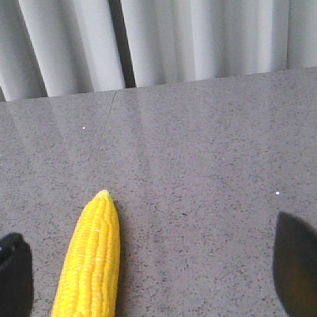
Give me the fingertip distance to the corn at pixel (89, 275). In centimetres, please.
21.6 centimetres
